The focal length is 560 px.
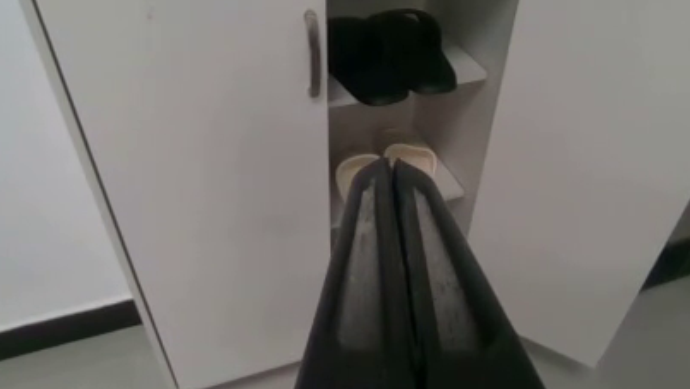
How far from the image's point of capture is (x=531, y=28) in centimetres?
65.8

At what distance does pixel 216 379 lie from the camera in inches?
34.26

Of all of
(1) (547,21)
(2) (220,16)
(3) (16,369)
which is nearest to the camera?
(2) (220,16)

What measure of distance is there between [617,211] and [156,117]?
0.583m

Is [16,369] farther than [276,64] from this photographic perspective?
Yes

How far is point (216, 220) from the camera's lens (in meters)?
0.665

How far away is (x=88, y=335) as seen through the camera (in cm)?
111.0

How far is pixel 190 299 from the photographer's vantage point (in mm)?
732

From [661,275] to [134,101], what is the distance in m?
1.163

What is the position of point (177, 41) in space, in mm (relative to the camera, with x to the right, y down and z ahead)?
(-155, -140, 516)

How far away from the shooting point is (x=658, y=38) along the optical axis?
0.598m

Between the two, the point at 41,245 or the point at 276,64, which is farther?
the point at 41,245

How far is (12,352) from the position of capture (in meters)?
1.070

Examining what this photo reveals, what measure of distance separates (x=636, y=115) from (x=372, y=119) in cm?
45.8

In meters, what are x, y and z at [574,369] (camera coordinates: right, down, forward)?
(0.454, 0.346, 1.101)

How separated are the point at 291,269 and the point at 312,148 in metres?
0.203

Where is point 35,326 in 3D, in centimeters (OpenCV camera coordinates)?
(-58.9, 25.0, 105.5)

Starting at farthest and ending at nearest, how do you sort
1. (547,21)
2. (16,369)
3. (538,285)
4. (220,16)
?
(16,369) > (538,285) > (547,21) > (220,16)

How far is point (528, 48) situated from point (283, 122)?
1.018 feet

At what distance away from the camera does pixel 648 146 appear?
668 millimetres

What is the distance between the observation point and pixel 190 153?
1.954ft

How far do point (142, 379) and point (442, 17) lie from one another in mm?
844

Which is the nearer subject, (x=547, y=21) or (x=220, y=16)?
(x=220, y=16)
